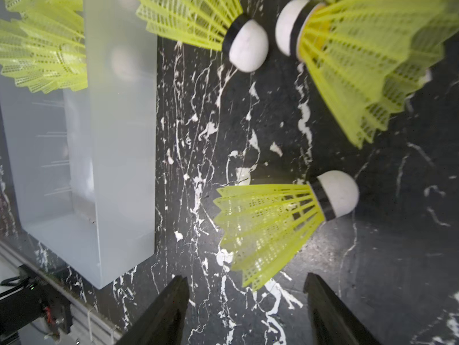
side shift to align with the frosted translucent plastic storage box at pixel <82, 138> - Left 21.7 centimetres.
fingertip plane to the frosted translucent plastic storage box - 18.0 centimetres.
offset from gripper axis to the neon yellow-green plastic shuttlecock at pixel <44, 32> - Left 15.7 centimetres and up 11.3 centimetres.
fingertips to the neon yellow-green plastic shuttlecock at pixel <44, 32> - 22.5 centimetres.
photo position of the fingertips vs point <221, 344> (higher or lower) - Higher.
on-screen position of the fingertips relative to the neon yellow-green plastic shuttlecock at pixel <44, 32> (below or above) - Below.
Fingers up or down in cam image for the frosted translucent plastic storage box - Up.
